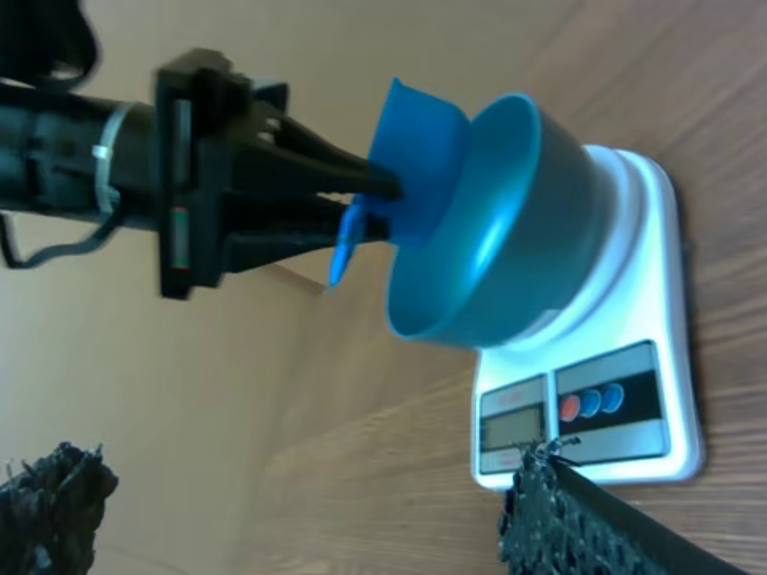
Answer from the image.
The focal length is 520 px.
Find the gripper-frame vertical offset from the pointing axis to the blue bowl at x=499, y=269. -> down by 31 mm
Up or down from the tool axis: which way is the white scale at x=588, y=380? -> down
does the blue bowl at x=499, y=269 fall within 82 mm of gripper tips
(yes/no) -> no
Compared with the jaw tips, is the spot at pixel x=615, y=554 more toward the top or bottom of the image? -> bottom
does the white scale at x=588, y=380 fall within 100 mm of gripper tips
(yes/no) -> no
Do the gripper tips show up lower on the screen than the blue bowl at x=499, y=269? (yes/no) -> yes
